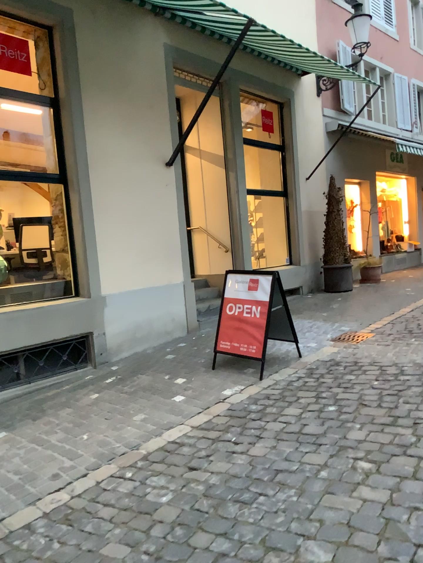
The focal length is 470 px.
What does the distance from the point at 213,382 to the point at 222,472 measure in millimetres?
1698

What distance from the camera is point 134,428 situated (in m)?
3.59

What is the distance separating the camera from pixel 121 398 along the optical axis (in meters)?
4.23

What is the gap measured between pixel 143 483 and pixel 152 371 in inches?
83.0

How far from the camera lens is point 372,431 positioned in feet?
9.79

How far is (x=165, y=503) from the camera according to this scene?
2.52 m

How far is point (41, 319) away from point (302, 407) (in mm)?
2790

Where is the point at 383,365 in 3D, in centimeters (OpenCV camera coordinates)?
(159, 83, 430)

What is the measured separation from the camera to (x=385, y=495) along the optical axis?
7.46 ft

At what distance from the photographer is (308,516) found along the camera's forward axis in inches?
86.7

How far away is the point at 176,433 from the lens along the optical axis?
3436 millimetres

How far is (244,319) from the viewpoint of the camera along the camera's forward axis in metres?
4.69

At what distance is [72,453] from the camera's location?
10.8ft

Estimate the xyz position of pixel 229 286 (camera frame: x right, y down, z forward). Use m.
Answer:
(0.19, 0.11, 4.85)

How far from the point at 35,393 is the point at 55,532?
2.25 metres

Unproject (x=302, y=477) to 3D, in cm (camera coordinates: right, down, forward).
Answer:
(50, 111, 257)
